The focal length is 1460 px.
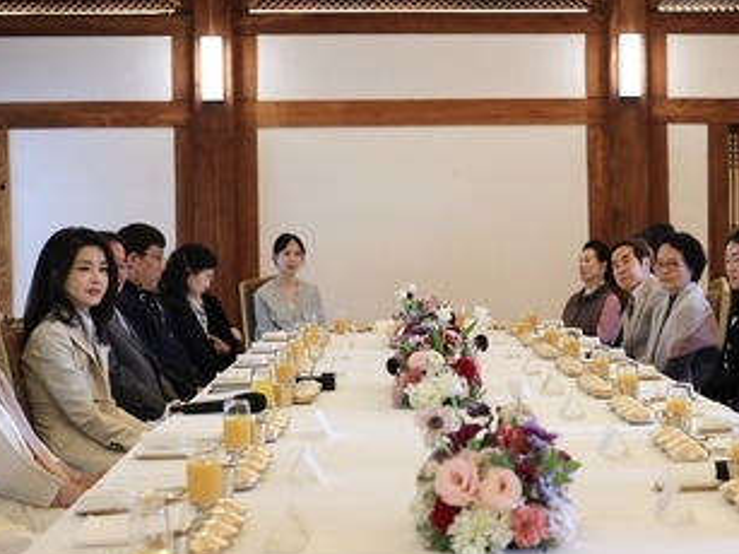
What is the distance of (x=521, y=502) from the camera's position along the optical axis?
219 centimetres

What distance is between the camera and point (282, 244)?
27.6ft

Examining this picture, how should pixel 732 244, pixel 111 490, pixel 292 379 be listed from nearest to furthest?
pixel 111 490 → pixel 292 379 → pixel 732 244

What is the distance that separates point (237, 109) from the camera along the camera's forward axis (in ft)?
31.2

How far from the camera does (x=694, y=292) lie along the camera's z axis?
6.30m

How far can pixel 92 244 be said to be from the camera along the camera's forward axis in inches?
185

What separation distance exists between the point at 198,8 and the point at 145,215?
138cm

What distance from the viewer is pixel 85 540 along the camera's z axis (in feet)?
8.19

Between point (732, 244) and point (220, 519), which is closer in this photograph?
point (220, 519)

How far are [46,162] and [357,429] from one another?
6.18 meters

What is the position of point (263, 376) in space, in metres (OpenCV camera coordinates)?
(-0.35, 0.34, 4.98)

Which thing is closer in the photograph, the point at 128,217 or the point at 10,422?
the point at 10,422

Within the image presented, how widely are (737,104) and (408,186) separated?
87.7 inches

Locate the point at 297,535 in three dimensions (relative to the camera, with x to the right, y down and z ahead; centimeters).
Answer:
(-11, 42, 238)

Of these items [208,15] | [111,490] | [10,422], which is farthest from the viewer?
[208,15]

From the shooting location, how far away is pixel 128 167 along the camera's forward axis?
379 inches

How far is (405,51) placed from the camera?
951 cm

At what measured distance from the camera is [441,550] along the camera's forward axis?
2.27 metres

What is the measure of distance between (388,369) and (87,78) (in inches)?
197

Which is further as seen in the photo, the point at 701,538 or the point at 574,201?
the point at 574,201

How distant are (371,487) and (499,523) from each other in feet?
2.56

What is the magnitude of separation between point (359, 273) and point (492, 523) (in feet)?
24.9

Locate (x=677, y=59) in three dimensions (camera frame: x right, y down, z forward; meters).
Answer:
(2.00, -1.42, 9.36)
